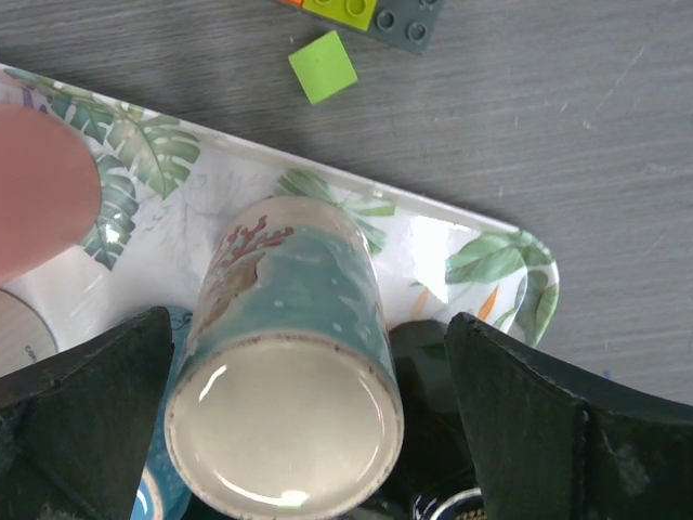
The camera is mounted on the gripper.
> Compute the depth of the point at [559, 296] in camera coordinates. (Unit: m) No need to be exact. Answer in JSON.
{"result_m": 0.30}
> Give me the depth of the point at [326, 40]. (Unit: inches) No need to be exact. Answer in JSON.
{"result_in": 8}
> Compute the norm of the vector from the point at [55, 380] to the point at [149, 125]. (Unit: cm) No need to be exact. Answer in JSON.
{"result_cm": 18}
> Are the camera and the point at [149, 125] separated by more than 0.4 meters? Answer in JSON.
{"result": false}
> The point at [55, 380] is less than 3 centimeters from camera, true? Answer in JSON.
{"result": false}
